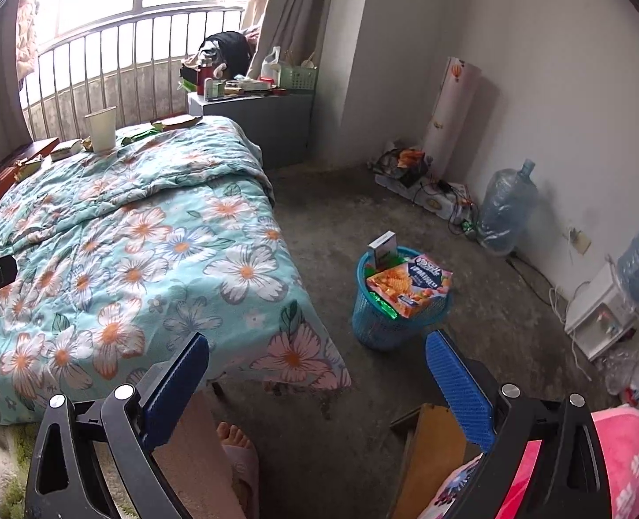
How far does the grey bedside cabinet at pixel <254, 125> lie from the point of view of this shot, in centimetres?
about 112.4 cm
How far does the blue trash basket at pixel <397, 324> lie from the point of view of this shot, in centimetres?
about 55.5 cm
How far does the spot at <387, 377> lie from the point of view of this shot, in centimetres?
about 67.9 cm
How far does the slipper at pixel <241, 456> lie from the point of view of this shot, in centimetres?
about 42.3 cm
How far does the spot at <490, 168> lie from the point of view of this shot, in centimetres?
about 122.5 cm
How far does the spot at <522, 324> lie from the point of view of this shot, in centimetres?
about 87.3 cm
Can you estimate how far the slipper at pixel <241, 456> is from the spot at <522, 324>, in centimetres?
about 110.6 cm
